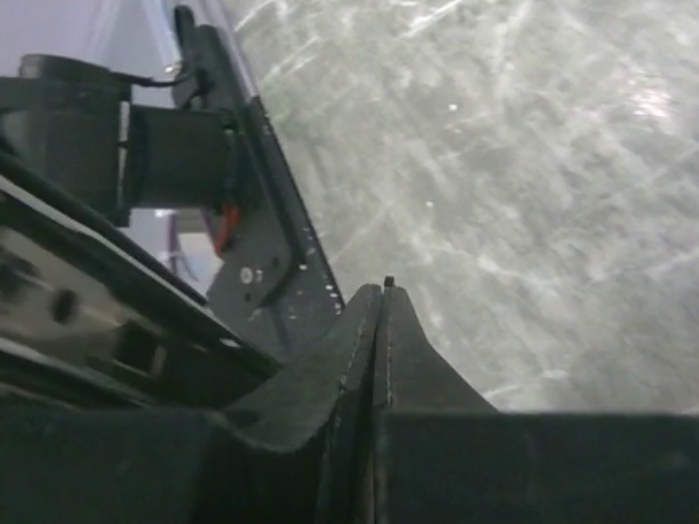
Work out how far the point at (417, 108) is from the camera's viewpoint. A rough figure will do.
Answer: 29 cm
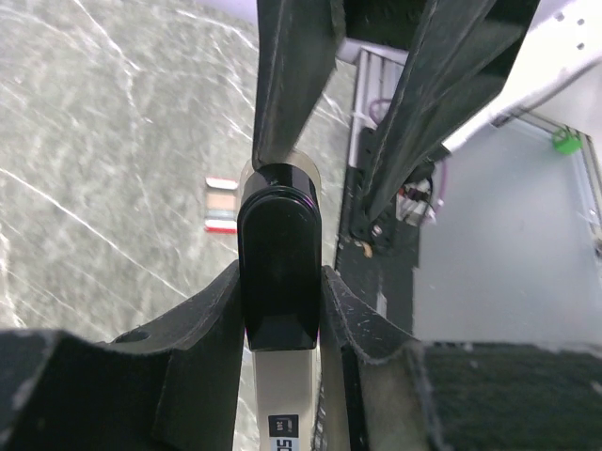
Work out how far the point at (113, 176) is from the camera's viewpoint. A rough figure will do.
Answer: 43 cm
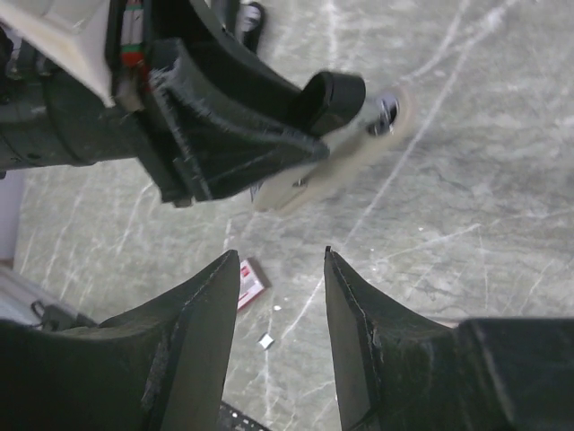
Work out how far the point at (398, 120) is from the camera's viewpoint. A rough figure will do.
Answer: 24 cm
